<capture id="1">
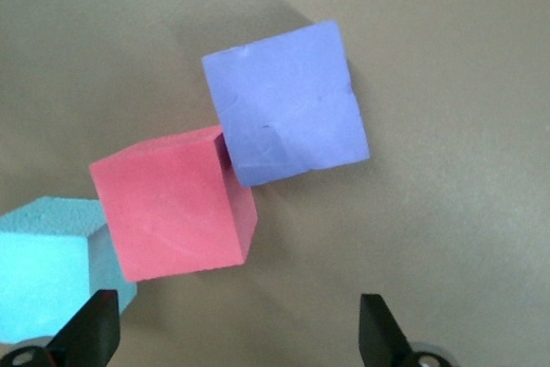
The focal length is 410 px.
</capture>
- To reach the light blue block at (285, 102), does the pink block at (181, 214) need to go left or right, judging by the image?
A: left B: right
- B
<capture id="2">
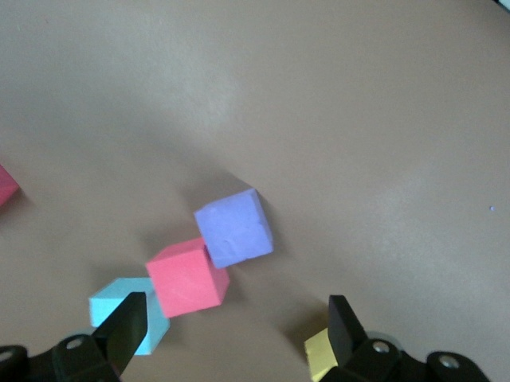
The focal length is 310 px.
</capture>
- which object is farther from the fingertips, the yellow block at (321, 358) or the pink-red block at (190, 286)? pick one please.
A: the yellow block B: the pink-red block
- A
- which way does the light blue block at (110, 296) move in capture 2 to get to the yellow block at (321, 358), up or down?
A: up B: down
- B
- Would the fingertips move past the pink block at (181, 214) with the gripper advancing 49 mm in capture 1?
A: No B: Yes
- B
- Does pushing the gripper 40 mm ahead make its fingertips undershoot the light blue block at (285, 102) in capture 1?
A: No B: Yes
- A
